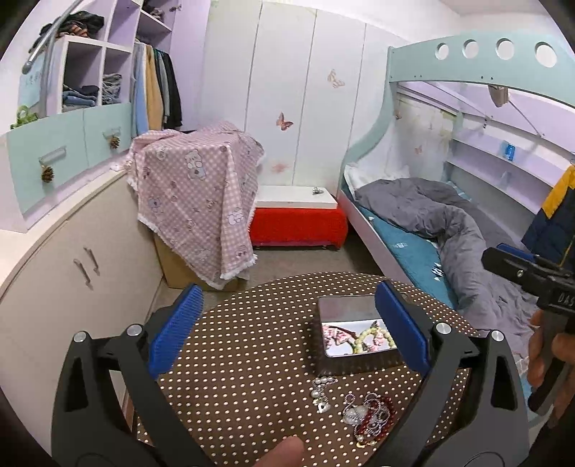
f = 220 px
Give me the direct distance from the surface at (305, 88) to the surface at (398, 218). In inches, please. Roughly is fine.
42 inches
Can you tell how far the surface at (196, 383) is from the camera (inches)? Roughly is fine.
8 inches
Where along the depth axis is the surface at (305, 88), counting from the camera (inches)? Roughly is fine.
54 inches
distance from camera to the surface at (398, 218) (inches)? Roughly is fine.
47 inches
